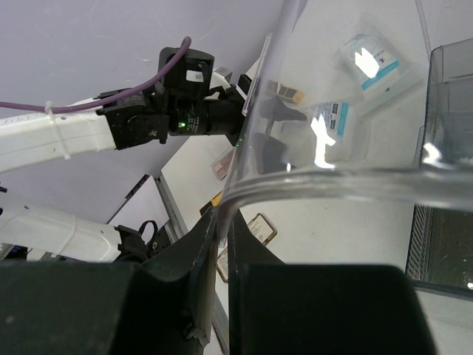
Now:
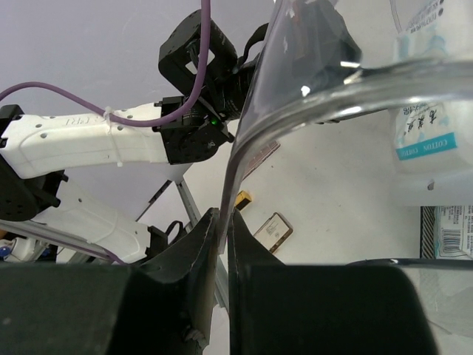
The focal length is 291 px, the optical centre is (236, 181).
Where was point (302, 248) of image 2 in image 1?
[287, 252]
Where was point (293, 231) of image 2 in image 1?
[277, 233]
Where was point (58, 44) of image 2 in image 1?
[14, 25]
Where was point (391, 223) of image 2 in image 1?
[378, 228]
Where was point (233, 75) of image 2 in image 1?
moved
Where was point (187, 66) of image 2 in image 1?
moved
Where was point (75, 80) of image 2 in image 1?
[37, 67]
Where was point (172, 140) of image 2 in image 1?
moved
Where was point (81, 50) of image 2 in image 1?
[43, 33]
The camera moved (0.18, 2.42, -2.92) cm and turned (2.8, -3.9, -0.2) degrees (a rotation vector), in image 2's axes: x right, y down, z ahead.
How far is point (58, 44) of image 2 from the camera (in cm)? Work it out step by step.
In image 1: (14, 25)
Lens distortion: small
Corrected for the turn = (14, 25) rotated by (-2.8, 3.9, 0.2) degrees = (49, 49)
Disparity in x = 49 - 58 = -9 px, too small to triangulate
Estimated depth: about 58.4 cm
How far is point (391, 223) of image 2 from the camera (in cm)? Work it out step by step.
In image 1: (378, 228)
Lens distortion: small
Corrected for the turn = (378, 228) rotated by (-2.8, 3.9, 0.2) degrees = (405, 245)
Disparity in y = 245 - 223 = 22 px
Pixels from centre = 245 - 181 = 64 px
Depth = (focal length * move down - pixels from centre * move ahead) / disparity = (291 * 2.42 - 64 * (-2.92)) / 22 = (704.22 - (-186.88)) / 22 = 891.1 / 22 = 40.5 cm
